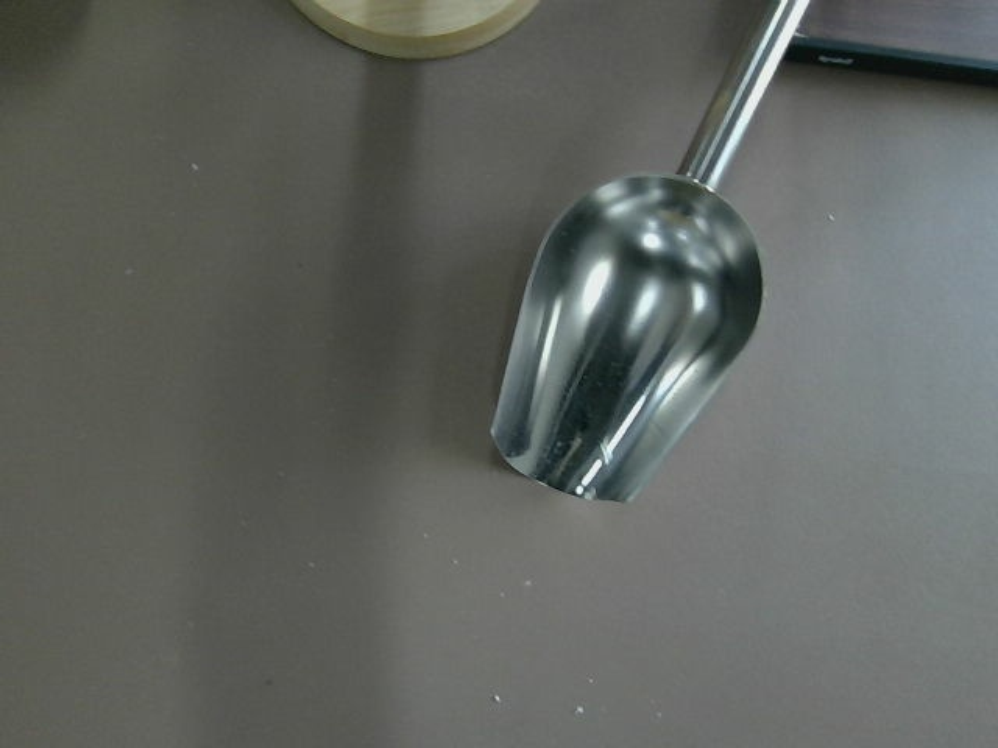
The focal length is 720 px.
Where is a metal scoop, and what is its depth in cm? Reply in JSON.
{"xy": [643, 299], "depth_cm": 31.5}
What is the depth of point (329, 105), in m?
0.335
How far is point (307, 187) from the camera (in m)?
0.334
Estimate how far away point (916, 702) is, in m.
0.347
